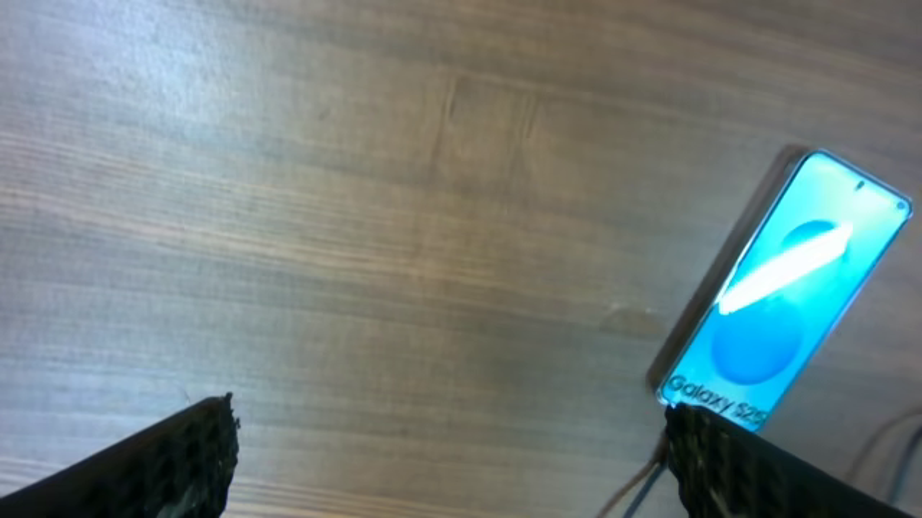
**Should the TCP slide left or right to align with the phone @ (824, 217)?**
Right.

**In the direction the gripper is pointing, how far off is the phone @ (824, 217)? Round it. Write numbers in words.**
Fifteen centimetres.

